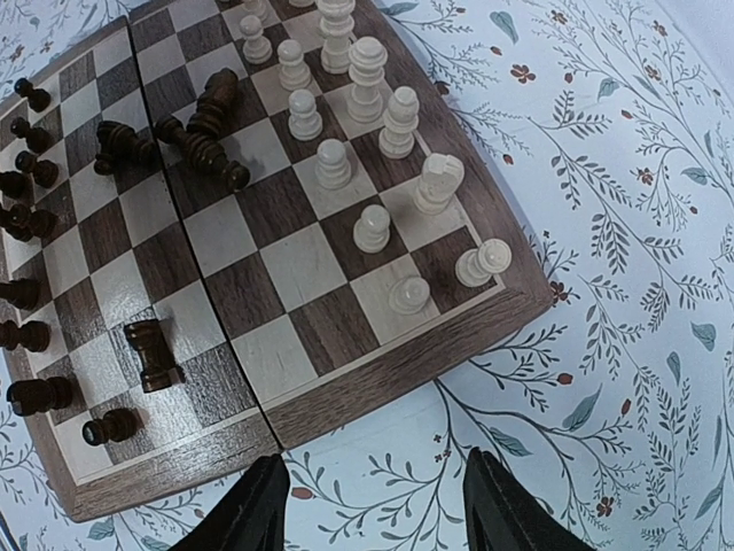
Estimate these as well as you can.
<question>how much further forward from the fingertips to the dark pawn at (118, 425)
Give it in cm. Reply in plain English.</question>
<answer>Along the tool axis, the dark pawn at (118, 425) sits beyond the tool tip by 3.9 cm.</answer>
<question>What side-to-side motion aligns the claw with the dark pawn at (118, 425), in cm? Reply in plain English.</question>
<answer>Relative to the jaws, the side-to-side position of the dark pawn at (118, 425) is 11.5 cm left.</answer>
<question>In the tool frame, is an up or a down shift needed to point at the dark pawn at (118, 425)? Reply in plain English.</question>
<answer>For pointing at the dark pawn at (118, 425), the required vertical shift in the end effector's frame is down.</answer>
